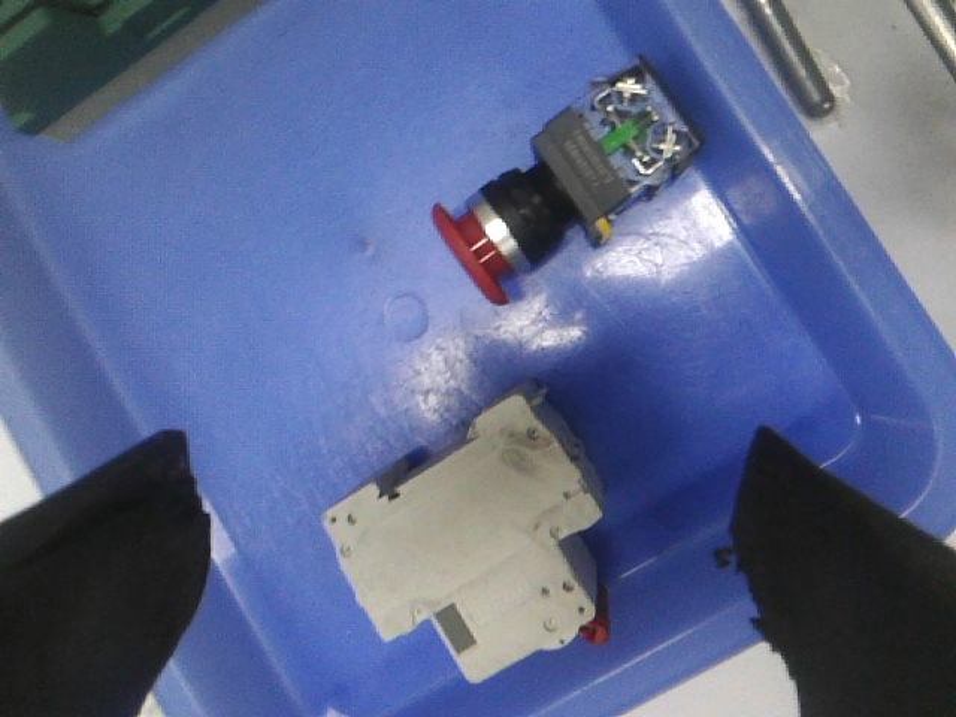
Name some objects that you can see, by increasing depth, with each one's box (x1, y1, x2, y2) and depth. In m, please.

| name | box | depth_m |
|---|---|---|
| metal rod | [744, 0, 835, 118] | 0.218 |
| blue plastic tray | [0, 0, 956, 717] | 0.257 |

